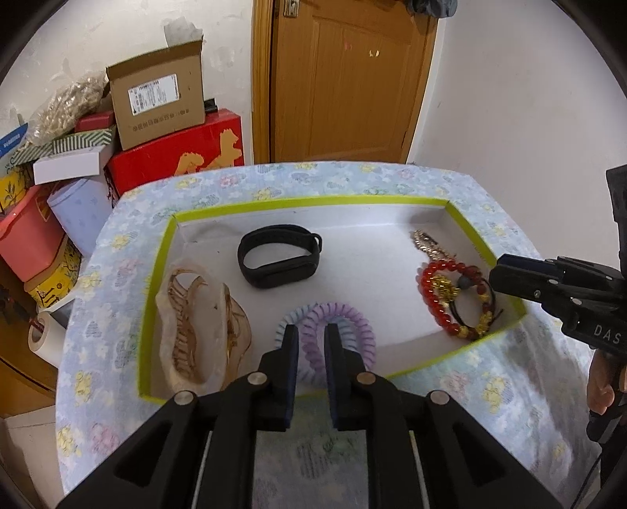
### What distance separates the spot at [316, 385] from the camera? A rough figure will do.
5 inches.

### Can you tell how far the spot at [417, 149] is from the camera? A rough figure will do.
48 inches.

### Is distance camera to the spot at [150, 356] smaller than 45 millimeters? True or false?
False.

